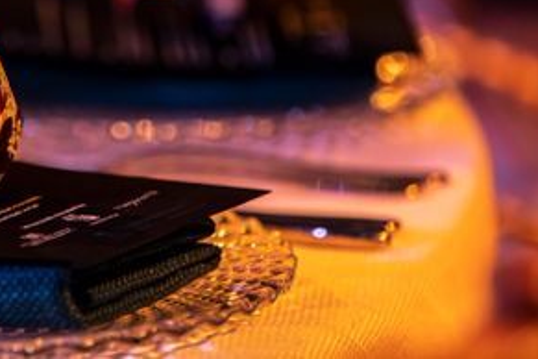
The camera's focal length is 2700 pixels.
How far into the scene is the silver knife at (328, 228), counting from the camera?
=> 1191 mm
